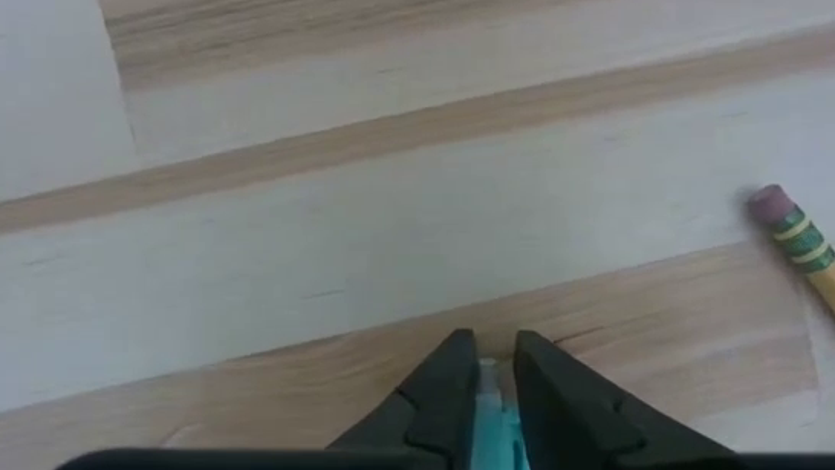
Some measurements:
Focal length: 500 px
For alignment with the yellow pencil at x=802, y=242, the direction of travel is right.
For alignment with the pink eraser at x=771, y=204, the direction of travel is right.
